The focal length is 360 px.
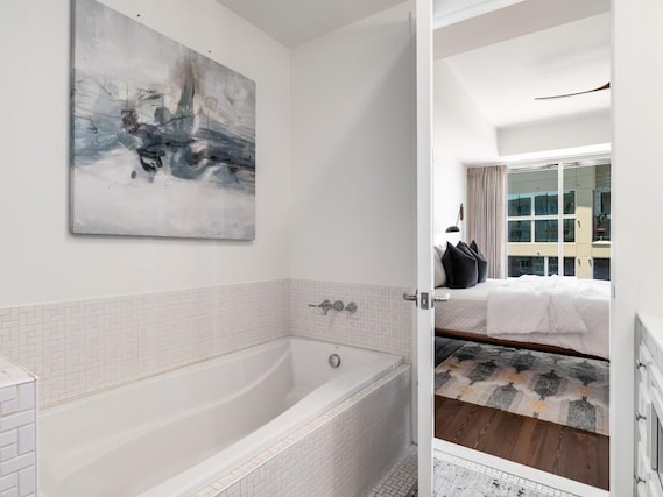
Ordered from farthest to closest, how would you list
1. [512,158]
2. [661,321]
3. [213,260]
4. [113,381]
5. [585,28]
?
[512,158] → [585,28] → [213,260] → [113,381] → [661,321]

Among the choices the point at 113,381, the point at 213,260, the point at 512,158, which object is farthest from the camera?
the point at 512,158

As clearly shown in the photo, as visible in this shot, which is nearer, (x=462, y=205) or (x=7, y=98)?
(x=7, y=98)

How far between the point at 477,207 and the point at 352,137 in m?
4.34

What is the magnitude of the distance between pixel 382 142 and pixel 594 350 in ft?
7.27

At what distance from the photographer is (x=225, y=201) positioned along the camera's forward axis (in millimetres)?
2054

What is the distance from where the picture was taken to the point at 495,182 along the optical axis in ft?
19.1

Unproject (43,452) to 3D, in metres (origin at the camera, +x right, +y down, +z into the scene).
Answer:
(-1.01, 0.71, 1.27)

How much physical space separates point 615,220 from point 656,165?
23cm

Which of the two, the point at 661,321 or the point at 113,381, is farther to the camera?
the point at 113,381

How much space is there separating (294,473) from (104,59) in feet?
5.86

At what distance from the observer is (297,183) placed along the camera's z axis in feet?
8.18

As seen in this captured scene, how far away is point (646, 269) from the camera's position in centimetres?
132

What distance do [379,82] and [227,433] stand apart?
7.00 ft

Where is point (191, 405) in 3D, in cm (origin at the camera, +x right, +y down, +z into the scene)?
(-68, 77, 177)

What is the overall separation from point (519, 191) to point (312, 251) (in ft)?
15.9

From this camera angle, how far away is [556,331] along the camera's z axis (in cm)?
282

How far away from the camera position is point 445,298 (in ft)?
4.71

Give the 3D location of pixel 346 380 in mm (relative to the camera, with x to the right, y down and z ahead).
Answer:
(71, 614, 1683)

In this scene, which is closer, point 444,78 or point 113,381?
point 113,381

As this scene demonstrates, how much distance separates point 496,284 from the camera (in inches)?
146

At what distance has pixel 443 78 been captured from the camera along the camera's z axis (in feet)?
12.2

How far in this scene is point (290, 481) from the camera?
3.95 feet
